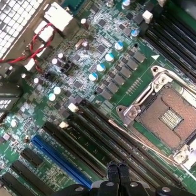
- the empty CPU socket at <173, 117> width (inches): 2.3
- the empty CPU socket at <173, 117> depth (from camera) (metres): 0.199
